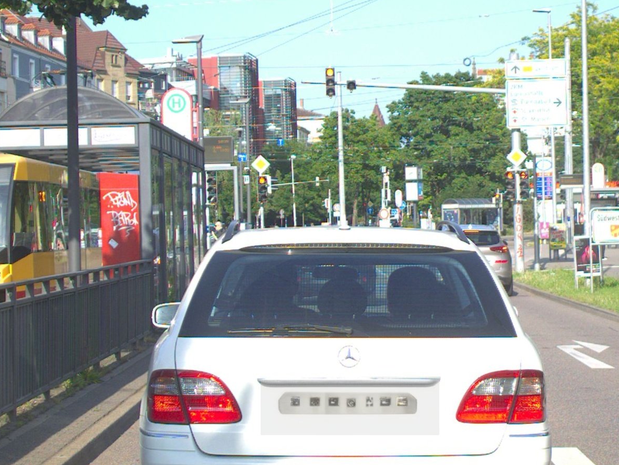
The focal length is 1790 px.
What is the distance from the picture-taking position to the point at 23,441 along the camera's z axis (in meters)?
11.3

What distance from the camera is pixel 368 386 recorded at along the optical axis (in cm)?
688

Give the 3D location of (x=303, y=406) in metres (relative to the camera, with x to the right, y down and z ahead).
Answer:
(-0.03, 0.69, 7.13)

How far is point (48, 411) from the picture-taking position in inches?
510

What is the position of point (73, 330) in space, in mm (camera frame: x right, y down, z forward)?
(-1880, 773, 14312)

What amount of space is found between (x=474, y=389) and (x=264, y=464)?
86cm

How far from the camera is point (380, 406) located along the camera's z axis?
23.3 feet

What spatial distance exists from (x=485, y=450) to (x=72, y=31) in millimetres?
7678

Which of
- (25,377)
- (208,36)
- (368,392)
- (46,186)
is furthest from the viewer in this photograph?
(46,186)

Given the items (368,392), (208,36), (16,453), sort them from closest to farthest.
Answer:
(368,392)
(16,453)
(208,36)

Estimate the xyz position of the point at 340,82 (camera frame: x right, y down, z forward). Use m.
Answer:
(0.88, -4.26, 51.45)

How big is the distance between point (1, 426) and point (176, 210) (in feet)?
36.2

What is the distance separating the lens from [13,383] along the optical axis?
11.9 meters

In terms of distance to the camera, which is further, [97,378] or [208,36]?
[208,36]

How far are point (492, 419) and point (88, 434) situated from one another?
493 cm

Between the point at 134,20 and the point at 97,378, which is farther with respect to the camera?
the point at 97,378

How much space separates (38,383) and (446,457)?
6372 mm

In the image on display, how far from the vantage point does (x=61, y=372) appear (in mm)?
13723

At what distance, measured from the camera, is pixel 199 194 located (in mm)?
25232

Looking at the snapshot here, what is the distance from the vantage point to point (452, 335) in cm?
747

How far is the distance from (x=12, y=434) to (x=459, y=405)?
206 inches

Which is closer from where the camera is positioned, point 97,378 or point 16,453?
point 16,453

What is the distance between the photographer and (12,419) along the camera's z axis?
472 inches
